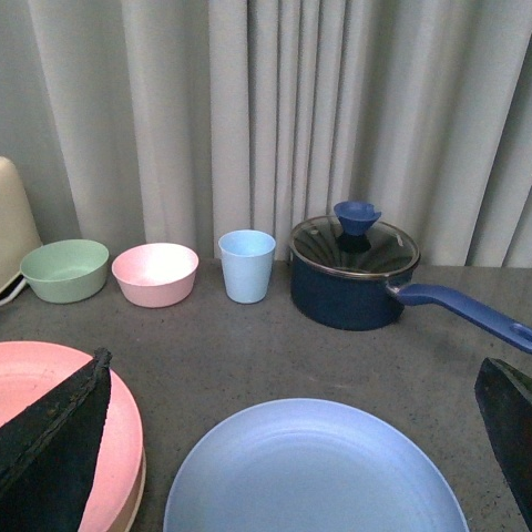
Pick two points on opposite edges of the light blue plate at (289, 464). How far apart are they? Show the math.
Real size: about 20.7 cm
Opposite edges: (182, 465), (435, 465)
Size in pixels = 435 - 182 = 253 px
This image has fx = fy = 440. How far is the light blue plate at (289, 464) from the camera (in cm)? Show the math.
Distance from the camera = focal length * real size / size in pixels = 440 * 20.7 / 253 = 36.0 cm
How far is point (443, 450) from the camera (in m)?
0.408
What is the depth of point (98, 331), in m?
0.545
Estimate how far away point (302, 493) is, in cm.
36.3
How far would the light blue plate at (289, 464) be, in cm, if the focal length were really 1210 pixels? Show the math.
Distance from the camera = focal length * real size / size in pixels = 1210 * 20.7 / 253 = 99.0 cm
